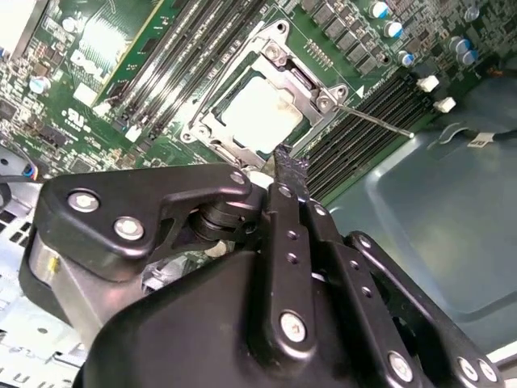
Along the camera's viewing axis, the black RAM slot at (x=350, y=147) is 0.231 m out.
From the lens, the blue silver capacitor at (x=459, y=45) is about 0.188 m away.
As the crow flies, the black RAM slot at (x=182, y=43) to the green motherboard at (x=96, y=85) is 0.065 m.
